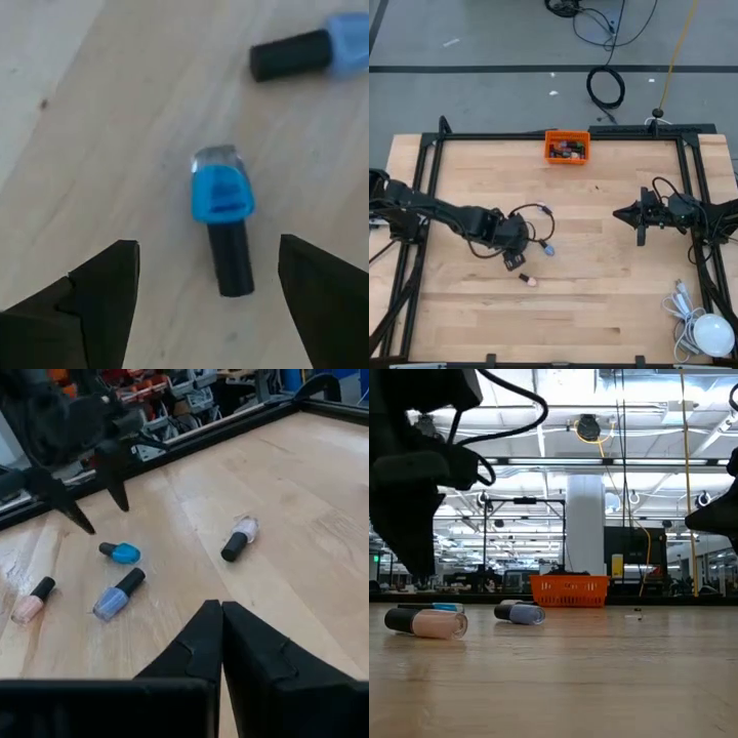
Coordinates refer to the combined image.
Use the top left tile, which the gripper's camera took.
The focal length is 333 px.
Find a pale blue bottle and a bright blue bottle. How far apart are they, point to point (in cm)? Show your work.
Pale blue bottle: pixel (328, 50), depth ≈ 13.8 cm
Bright blue bottle: pixel (222, 208), depth ≈ 13.8 cm
Gap across the image ≈ 8.0 cm
Depth gap = 13.8 − 13.8 = 0.0 cm
Total distance = √(gap across the image² + depth gap²) = √(8.0² + 0.0²) = 8.0 cm
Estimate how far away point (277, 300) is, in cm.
15.7
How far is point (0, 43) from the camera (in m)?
0.154
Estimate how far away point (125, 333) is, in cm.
8.8
